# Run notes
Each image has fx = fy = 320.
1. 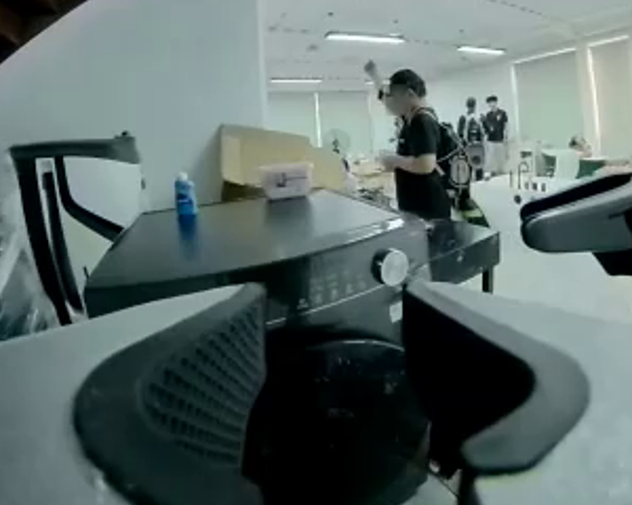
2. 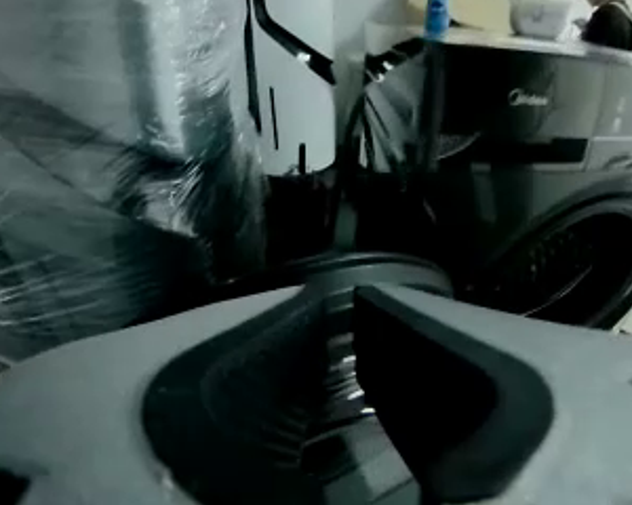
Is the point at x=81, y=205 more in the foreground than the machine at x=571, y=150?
no
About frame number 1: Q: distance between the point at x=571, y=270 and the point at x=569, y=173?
1.77 metres
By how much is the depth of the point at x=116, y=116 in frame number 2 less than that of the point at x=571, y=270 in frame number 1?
2.14 metres
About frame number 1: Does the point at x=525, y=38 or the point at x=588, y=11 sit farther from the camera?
the point at x=525, y=38
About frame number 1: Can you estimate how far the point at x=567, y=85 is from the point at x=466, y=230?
4.96 metres
